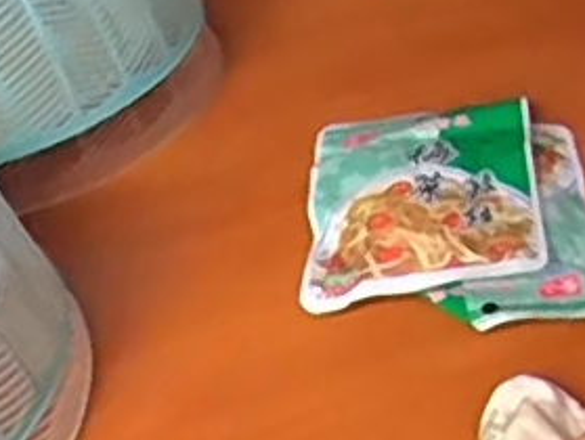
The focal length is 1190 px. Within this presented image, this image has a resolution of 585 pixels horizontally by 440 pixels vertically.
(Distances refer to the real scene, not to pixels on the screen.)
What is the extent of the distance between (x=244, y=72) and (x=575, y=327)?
0.982ft

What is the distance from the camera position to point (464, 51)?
0.683 m

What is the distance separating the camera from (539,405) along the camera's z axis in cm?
44.8

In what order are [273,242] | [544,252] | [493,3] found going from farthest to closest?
[493,3] → [273,242] → [544,252]

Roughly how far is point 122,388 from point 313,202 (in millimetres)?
134

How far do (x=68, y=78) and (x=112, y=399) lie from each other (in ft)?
0.581

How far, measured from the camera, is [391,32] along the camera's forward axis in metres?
0.703

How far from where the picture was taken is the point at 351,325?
20.36 inches

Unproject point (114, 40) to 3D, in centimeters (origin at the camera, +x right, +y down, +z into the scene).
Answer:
(-9.0, -9.2, 62.2)

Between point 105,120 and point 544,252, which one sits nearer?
point 544,252

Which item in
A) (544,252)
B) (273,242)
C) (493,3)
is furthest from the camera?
(493,3)

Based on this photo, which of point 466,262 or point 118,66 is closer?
point 466,262

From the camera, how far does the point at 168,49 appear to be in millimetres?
648

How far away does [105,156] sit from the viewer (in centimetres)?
63.4

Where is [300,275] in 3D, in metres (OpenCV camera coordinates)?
(0.004, 0.025, 0.552)

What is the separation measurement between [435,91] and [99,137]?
0.625 ft

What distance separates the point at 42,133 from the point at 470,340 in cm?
24.8

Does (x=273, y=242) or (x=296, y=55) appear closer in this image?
(x=273, y=242)

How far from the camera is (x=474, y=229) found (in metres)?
0.532

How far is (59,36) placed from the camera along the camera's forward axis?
603mm

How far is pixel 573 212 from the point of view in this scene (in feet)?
1.800

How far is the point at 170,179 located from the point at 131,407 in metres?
0.160

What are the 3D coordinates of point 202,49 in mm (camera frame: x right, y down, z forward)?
(-50, -97, 685)
